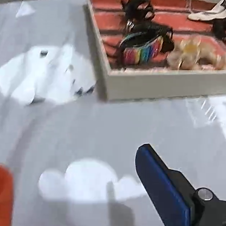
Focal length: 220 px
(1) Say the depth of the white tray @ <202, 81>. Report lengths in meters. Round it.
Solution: Roughly 0.22 m.
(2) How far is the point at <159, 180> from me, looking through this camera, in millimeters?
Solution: Depth: 93 mm.
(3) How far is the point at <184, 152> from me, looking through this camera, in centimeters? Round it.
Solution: Around 19 cm.
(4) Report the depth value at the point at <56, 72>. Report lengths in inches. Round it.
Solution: Roughly 9 in.
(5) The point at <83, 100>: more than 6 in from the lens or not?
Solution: yes
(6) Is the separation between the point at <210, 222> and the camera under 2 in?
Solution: no
